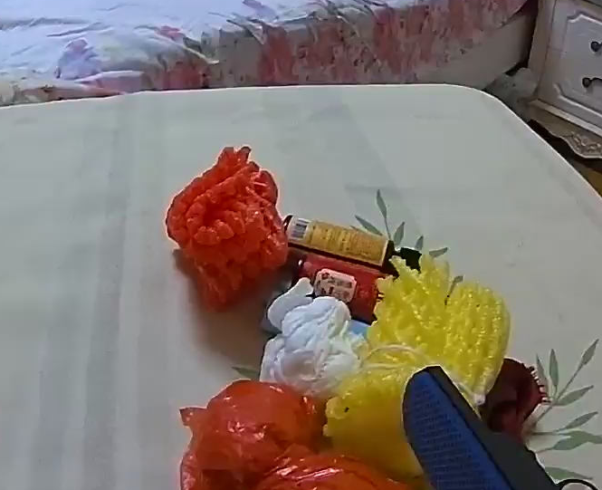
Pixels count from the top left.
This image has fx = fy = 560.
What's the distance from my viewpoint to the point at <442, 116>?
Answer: about 0.410 m
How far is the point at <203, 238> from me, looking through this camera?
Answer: about 0.207 m
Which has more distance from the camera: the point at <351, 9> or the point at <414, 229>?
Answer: the point at <351, 9>
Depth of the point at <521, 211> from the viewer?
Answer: about 0.323 m
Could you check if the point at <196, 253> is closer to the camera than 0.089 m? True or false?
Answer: false
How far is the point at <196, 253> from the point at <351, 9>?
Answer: about 0.691 m
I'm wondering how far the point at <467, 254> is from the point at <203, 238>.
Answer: about 0.150 m
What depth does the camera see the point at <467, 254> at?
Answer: about 0.288 m
